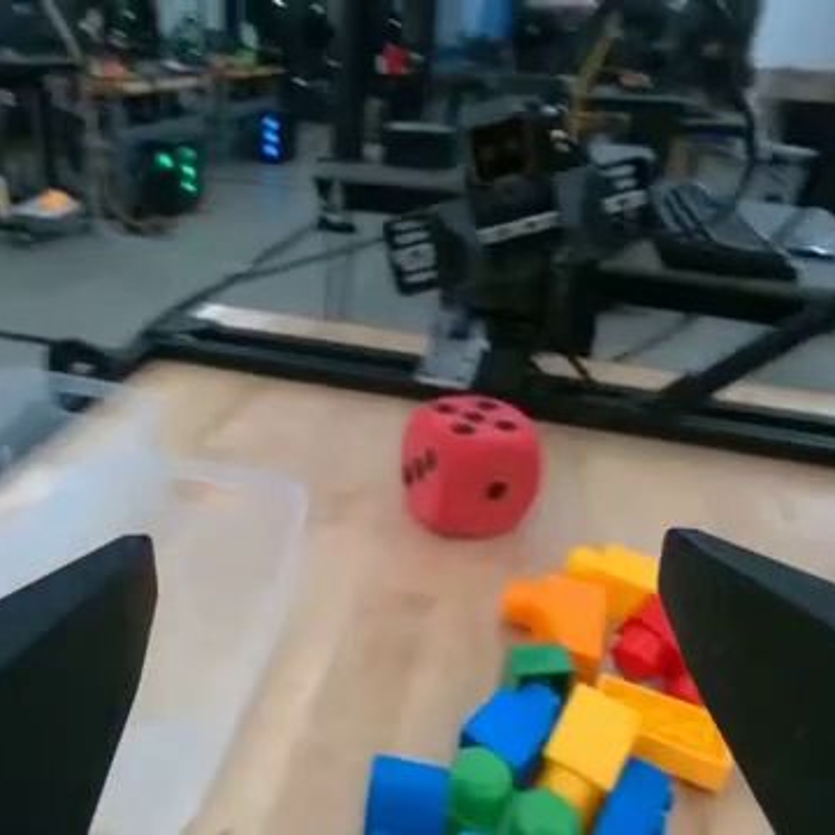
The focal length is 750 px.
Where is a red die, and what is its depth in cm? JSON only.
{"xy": [469, 455], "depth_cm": 50.7}
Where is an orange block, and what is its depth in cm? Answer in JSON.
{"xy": [555, 604], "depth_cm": 43.2}
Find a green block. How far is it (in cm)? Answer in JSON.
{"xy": [478, 768], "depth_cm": 32.4}
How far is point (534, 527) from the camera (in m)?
0.555
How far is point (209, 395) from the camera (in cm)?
72.6
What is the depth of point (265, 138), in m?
5.623
